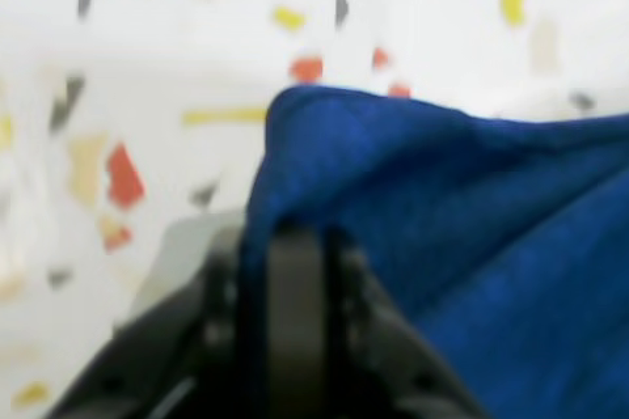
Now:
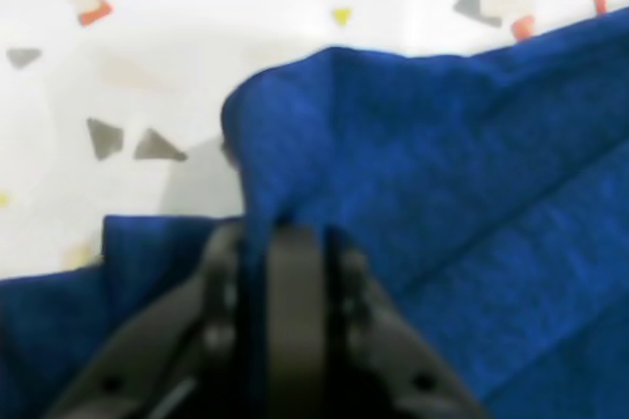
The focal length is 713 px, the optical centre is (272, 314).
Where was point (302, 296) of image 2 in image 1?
on the gripper
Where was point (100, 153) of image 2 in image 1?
hidden
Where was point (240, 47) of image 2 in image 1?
hidden
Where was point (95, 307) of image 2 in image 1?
out of view
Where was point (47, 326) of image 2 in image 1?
out of view
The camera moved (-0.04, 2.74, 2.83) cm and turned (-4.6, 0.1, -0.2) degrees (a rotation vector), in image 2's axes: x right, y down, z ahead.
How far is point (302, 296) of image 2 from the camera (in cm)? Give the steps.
In image 1: it moves with the camera, so can't triangulate
Estimated depth ~ 10.5 cm
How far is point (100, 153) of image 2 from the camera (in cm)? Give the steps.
In image 1: hidden, so can't triangulate
Estimated depth ~ 14.1 cm
